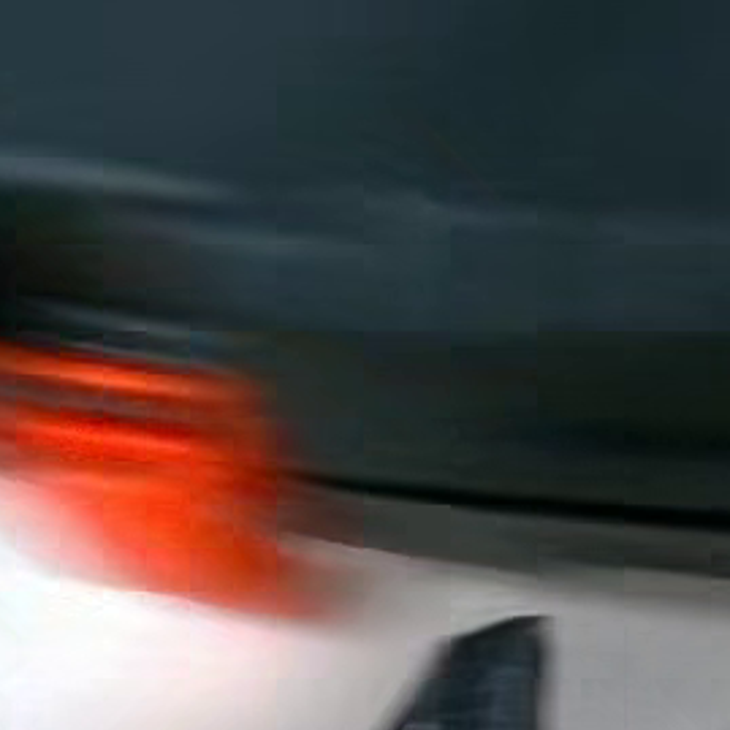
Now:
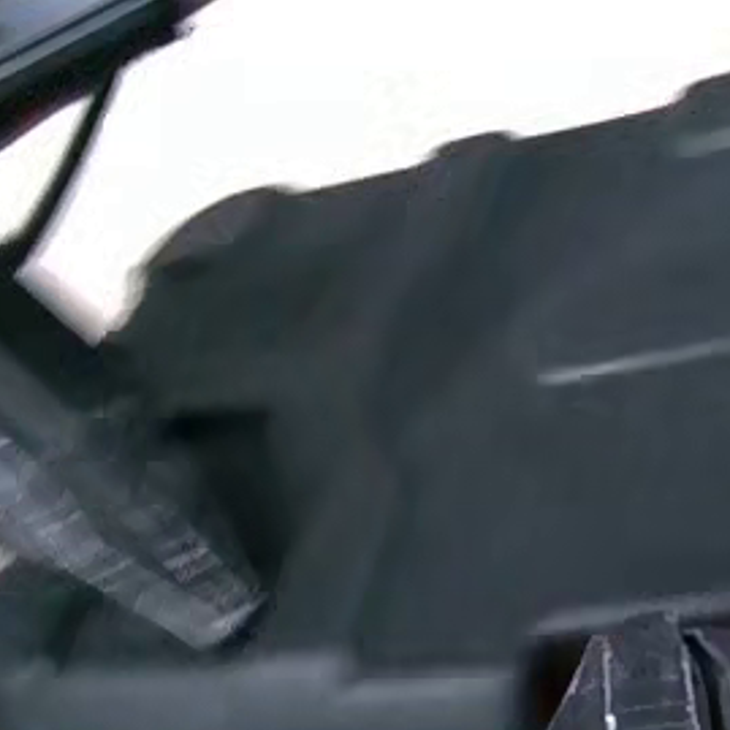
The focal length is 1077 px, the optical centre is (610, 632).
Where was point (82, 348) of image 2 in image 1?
out of view
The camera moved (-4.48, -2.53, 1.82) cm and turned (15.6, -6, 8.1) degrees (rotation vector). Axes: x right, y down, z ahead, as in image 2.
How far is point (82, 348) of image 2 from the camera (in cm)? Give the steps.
Match in image 1: out of view, so can't triangulate
Estimated depth ≈ 15.2 cm
